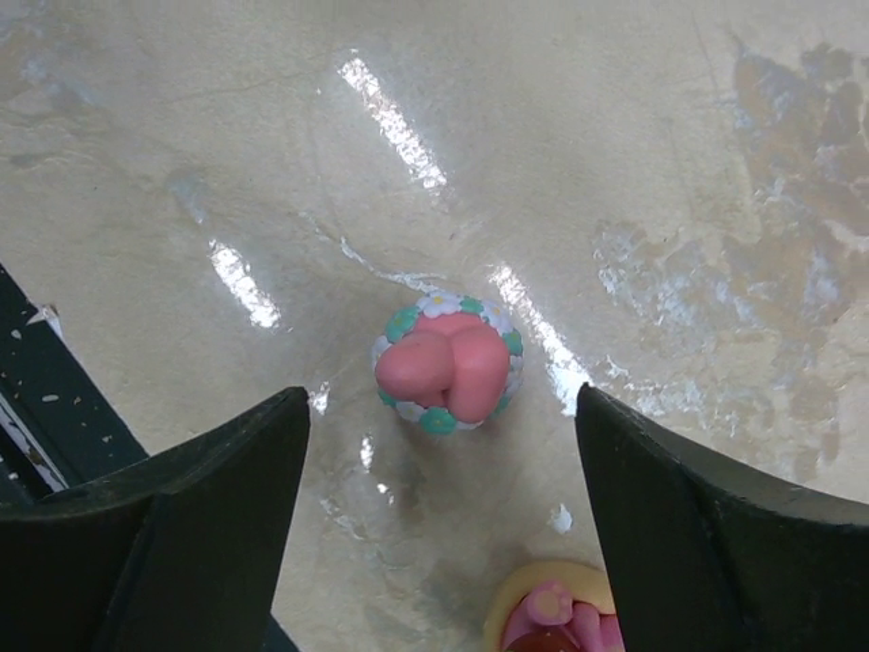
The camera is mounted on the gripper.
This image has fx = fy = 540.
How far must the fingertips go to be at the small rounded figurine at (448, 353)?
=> Approx. 2.1 centimeters.
